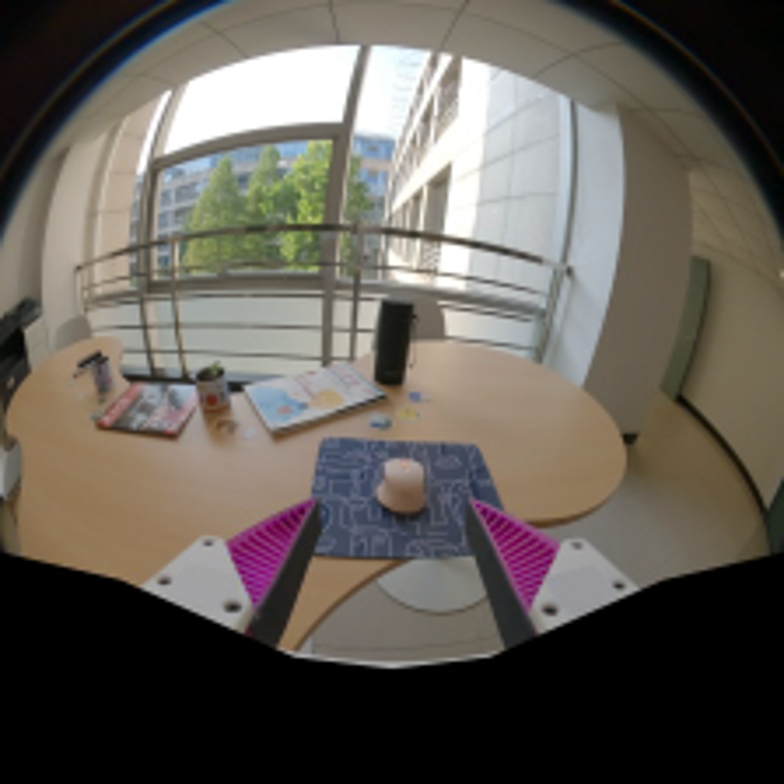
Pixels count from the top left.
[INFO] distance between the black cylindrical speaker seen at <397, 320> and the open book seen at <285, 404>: 31.7 cm
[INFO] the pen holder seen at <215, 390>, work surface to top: 8.5 cm
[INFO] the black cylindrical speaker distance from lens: 70.2 cm
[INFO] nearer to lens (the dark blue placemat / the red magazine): The dark blue placemat
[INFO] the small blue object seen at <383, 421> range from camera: 63.7 cm
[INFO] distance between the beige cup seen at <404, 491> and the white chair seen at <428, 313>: 123.5 cm
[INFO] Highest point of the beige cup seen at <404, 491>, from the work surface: 5.5 cm
